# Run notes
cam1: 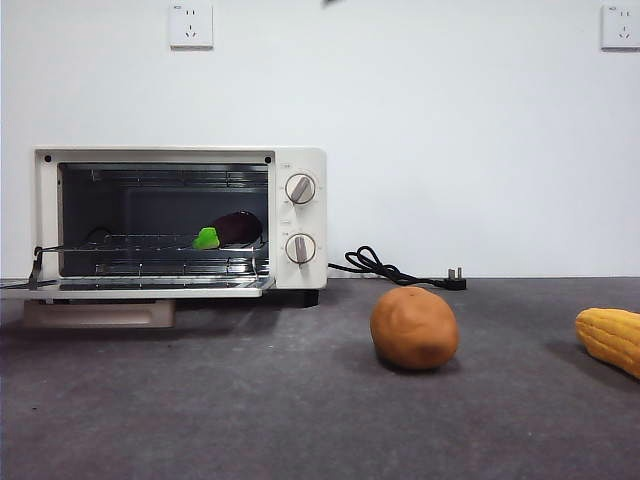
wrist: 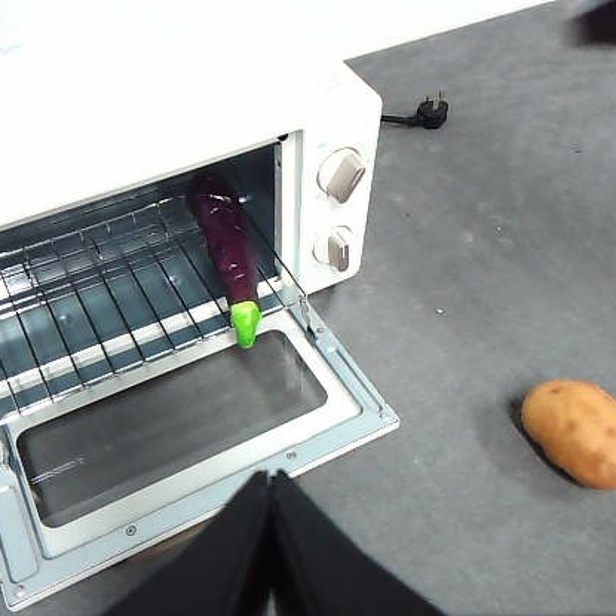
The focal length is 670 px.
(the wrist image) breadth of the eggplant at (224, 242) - 30mm
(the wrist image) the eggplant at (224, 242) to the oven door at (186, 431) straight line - 155mm
